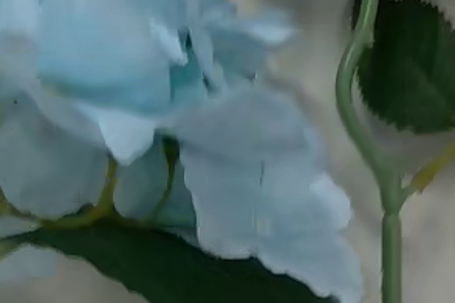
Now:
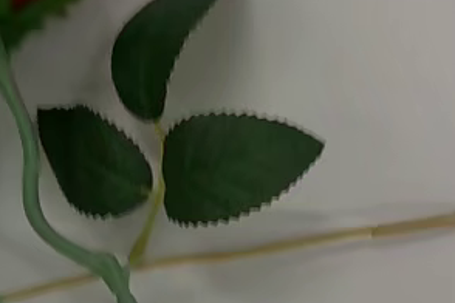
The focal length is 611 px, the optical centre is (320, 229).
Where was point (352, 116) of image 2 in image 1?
out of view
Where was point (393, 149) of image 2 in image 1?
out of view
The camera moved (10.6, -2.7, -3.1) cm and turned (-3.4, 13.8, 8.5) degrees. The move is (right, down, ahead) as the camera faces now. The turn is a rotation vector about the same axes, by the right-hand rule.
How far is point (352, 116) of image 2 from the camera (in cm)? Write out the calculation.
Match in image 1: out of view, so can't triangulate
Estimated depth ~ 22.0 cm
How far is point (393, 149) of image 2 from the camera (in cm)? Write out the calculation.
Match in image 1: out of view, so can't triangulate
Estimated depth ~ 22.0 cm
